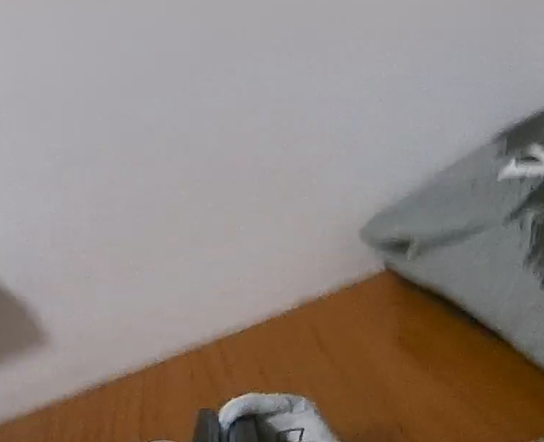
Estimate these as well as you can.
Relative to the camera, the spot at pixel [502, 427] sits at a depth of 191 millimeters.
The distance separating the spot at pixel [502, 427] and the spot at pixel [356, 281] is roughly 169 millimeters.
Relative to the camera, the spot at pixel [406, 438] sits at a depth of 205 millimeters.
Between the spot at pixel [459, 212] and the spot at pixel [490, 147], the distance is 68 millimeters.
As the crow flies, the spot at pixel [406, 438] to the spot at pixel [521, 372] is 62 millimeters.
